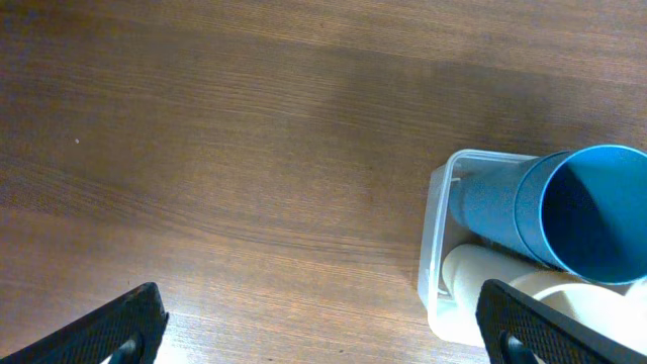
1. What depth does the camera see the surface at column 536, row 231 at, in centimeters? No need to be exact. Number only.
20
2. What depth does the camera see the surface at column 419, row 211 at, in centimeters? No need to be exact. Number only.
41
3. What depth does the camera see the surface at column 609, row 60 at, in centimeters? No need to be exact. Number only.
42
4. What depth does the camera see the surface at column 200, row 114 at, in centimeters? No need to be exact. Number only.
43
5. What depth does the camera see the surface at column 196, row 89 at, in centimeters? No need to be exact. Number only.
43
